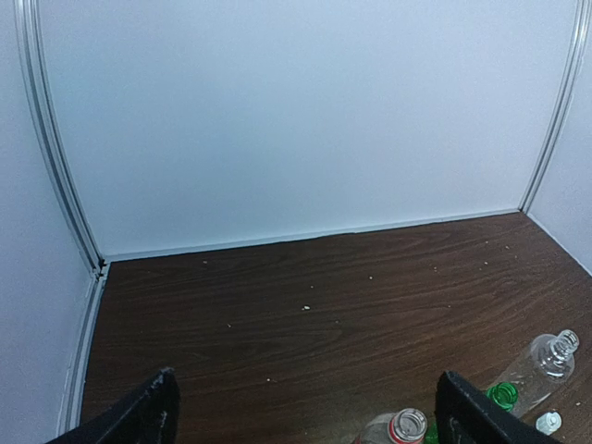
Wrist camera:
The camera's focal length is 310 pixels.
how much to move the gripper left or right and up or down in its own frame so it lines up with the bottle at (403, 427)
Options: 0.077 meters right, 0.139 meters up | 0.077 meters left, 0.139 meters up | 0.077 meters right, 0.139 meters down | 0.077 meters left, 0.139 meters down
0.077 meters right, 0.139 meters down

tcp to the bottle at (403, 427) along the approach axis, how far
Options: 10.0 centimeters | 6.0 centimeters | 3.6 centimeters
6.0 centimeters

